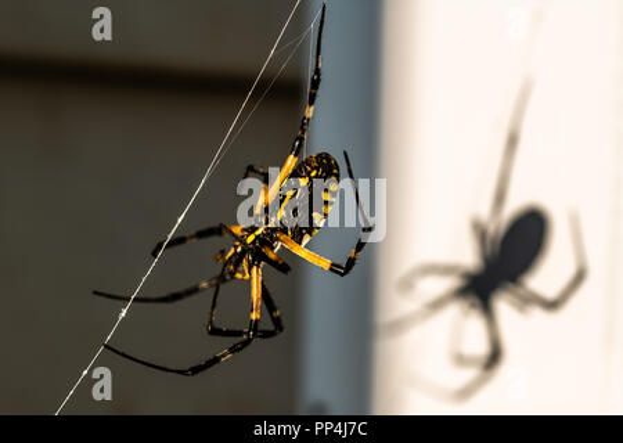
Along its longest axis, the black and yellow spider seen at x=263, y=241 measures 0.066 m.
Seen from the camera, the black and yellow spider seen at x=263, y=241 lies at a depth of 0.121 m.
